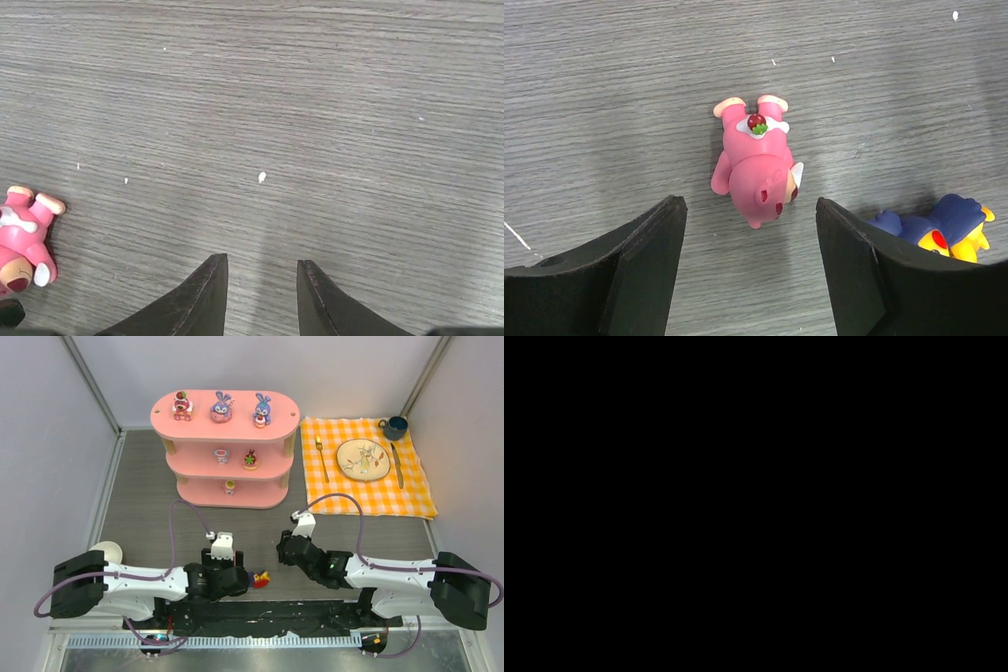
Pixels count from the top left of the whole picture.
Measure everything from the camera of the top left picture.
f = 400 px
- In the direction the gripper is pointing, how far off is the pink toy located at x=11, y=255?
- About 4.0 centimetres.
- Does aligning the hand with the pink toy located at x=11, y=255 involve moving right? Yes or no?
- No.
